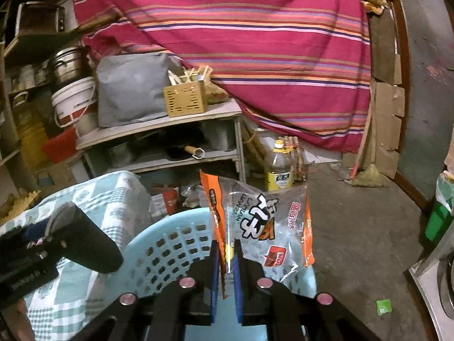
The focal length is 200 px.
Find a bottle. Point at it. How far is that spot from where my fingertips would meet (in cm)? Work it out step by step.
Where the fingertips would meet: at (226, 247), depth: about 12.9 cm
Bottle: at (279, 176), depth: about 101.8 cm
Forward = object depth - fingertip depth = 101.8 - 12.9 = 88.9 cm
Right of the fingertips: about 29.3 cm
Down from the fingertips: about -12.9 cm
Total distance = sqrt(forward^2 + right^2 + down^2) = sqrt(88.9^2 + 29.3^2 + (-12.9)^2) = 94.5 cm
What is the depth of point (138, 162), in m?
0.915
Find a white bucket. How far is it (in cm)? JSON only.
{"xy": [75, 104], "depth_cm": 74.6}
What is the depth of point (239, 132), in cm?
73.8
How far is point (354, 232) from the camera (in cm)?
82.6
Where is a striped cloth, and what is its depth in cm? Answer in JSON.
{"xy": [289, 51], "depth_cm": 81.6}
